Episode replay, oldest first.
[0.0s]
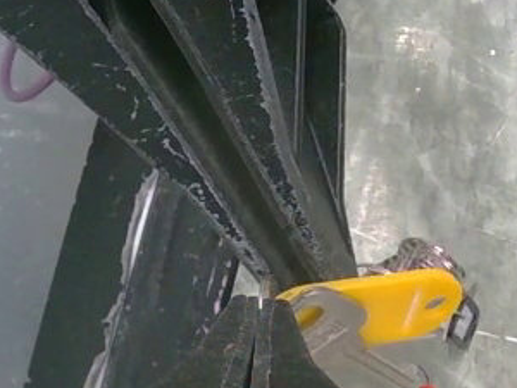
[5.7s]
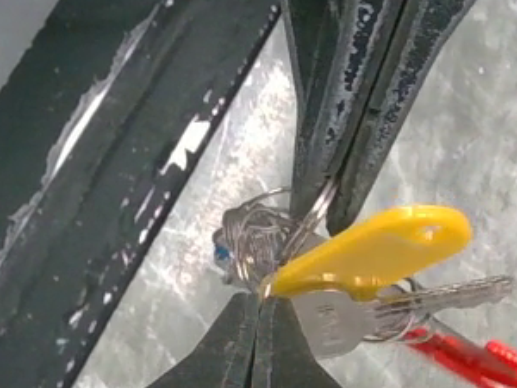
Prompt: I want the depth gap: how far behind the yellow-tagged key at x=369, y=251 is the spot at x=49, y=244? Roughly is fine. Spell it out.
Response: twenty-five centimetres

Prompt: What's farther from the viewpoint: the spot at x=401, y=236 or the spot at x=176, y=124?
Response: the spot at x=176, y=124

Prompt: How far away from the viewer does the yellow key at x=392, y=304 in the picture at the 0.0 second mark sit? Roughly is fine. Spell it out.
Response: sixteen centimetres

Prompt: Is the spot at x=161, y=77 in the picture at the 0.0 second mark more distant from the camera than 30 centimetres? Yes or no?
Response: no

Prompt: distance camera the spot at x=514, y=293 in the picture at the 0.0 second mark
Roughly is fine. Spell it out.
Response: thirty-seven centimetres

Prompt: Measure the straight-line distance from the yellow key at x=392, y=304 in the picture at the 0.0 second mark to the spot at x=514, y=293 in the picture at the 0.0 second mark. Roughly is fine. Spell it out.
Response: twenty-three centimetres

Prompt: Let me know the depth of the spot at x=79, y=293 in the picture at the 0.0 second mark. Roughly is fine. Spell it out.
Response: forty-six centimetres

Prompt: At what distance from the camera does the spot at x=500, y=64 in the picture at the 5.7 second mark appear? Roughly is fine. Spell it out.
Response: forty-two centimetres

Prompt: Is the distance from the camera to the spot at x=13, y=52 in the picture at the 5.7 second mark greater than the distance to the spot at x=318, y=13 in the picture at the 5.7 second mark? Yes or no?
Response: yes

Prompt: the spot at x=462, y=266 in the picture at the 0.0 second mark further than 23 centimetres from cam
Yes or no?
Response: yes

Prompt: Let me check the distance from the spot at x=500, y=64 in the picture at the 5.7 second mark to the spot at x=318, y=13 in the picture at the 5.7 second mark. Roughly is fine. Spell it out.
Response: twenty-eight centimetres

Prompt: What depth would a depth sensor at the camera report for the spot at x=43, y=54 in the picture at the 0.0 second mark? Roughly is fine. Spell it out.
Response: fifteen centimetres

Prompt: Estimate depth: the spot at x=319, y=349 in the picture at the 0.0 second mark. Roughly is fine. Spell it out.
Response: sixteen centimetres

